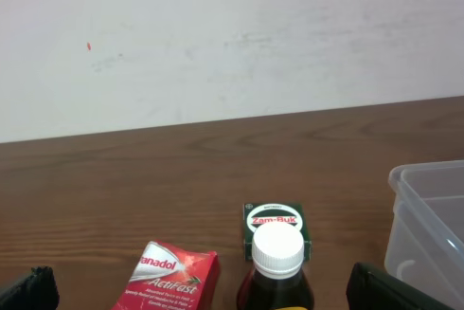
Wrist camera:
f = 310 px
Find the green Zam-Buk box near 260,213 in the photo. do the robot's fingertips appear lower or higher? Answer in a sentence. In the photo, the robot's fingertips appear lower than the green Zam-Buk box near 260,213.
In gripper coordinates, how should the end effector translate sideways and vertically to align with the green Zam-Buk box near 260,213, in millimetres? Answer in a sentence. In the gripper's own frame, pointing the fingers straight at the green Zam-Buk box near 260,213 calls for a shift of 71 millimetres to the right and 112 millimetres down.
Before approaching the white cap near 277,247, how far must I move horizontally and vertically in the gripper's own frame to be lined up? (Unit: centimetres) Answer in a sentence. In the tool frame, pointing the fingers straight at the white cap near 277,247 calls for a shift of 4.9 centimetres to the right and 4.5 centimetres down.
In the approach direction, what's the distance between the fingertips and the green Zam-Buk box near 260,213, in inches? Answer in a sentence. Moving straight along its axis, the tool tip reaches the level of the green Zam-Buk box near 260,213 after 8.0 inches.
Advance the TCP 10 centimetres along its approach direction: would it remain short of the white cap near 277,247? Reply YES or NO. NO
